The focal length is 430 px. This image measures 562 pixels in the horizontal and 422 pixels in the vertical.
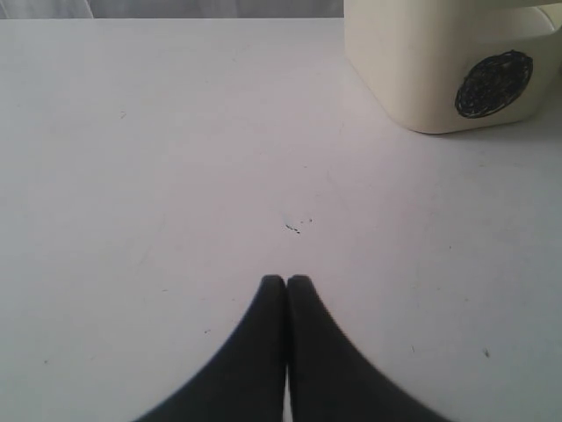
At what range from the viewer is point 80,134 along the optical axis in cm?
45.2

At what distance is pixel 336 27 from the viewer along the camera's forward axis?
675 millimetres

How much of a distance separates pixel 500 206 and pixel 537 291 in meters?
0.083

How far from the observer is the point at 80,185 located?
0.384 m

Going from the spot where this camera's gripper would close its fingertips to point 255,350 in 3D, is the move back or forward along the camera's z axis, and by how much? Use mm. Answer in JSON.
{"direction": "back", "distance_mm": 40}

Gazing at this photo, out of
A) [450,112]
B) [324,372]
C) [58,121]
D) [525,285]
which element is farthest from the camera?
[58,121]

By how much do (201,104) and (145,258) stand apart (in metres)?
0.235

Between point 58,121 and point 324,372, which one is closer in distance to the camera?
point 324,372

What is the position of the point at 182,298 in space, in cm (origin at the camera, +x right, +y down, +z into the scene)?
(-6.4, 7.0, 28.5)

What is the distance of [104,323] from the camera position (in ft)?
0.894

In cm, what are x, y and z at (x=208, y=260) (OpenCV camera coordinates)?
(-5.1, 4.9, 30.9)

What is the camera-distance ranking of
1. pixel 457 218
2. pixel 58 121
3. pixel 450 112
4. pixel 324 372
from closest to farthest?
pixel 324 372 → pixel 457 218 → pixel 450 112 → pixel 58 121

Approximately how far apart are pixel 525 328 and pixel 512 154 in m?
0.189

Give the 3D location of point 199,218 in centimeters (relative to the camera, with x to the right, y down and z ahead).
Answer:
(-6.3, 2.2, 34.3)

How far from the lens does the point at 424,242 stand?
12.37 inches

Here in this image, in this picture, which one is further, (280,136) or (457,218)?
(280,136)

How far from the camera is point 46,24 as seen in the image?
2.430ft

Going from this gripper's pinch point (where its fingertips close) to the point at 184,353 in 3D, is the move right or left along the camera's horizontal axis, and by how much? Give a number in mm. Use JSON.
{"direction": "left", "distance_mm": 57}

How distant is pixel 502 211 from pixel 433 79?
122 millimetres

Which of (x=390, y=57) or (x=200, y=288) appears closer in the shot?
(x=200, y=288)

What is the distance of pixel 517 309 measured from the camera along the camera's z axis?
268 mm

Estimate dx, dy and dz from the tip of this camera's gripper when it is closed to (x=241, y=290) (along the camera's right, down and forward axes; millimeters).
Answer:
(-27, 34, 167)

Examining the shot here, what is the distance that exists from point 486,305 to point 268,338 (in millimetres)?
231

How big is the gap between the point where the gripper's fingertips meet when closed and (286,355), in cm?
2.4

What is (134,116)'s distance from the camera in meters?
0.478

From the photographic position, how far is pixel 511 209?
337 millimetres

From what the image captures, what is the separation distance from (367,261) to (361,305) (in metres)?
0.037
